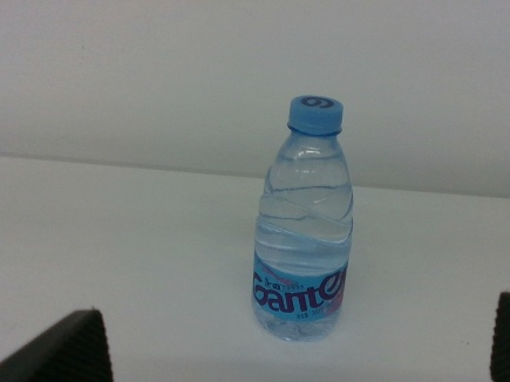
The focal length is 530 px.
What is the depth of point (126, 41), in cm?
57.2
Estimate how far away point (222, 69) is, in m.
0.584
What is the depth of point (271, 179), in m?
0.333
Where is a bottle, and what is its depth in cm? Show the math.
Location: (304, 220)
Opposite edges: (259, 214), (351, 222)
Size in the image = √((351 − 259)² + (222 − 214)²) = 92 px
Physical size ≈ 6.0 cm
Distance = focal length × physical size ÷ size in the image = 530 × 6.0 ÷ 92 = 34.6 cm
